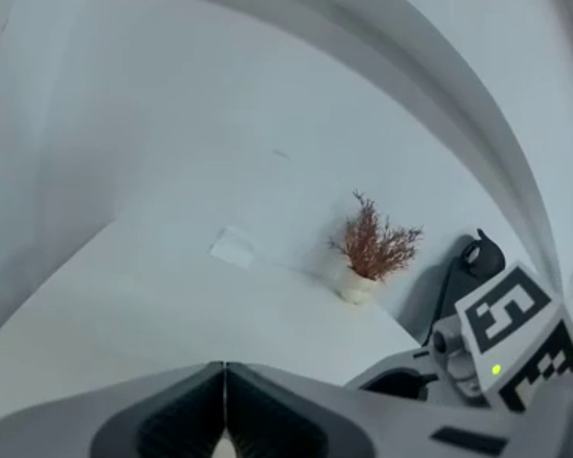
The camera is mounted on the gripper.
Is the surface at 113,265 more distant from the camera than 19 cm? Yes or no?
yes
Roughly how much farther back than the surface at 92,105 is the surface at 432,229 (centimeters)?
47.4 cm
For this image, is the camera closer to the surface at 130,280 or not, when compared with the surface at 298,172? Yes or no?
yes
I want to know how far the surface at 432,229 is from the surface at 298,172. Measure in centimeters.
59.1 cm
please estimate depth for the surface at 285,141
Measure in centimeters.
56.3 cm
